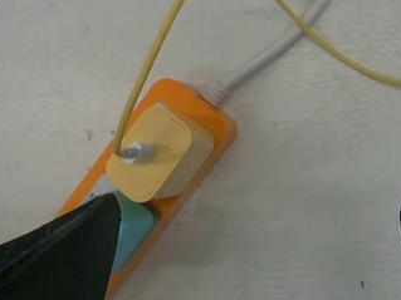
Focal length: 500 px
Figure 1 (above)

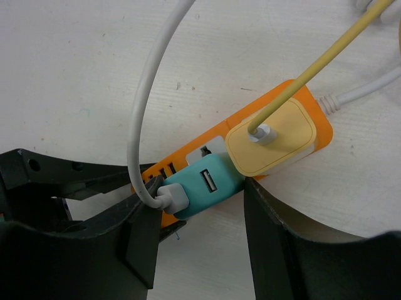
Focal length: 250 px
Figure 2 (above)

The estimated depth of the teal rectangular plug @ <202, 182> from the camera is thirteen centimetres.
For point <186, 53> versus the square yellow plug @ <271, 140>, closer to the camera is the square yellow plug @ <271, 140>.
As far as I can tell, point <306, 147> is twelve centimetres from the camera.
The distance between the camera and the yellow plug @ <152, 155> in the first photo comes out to twenty-three centimetres.
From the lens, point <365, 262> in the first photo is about twenty-seven centimetres away.
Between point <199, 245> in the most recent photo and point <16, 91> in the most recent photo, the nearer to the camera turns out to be point <199, 245> in the most recent photo.
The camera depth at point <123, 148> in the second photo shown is twenty-four centimetres.
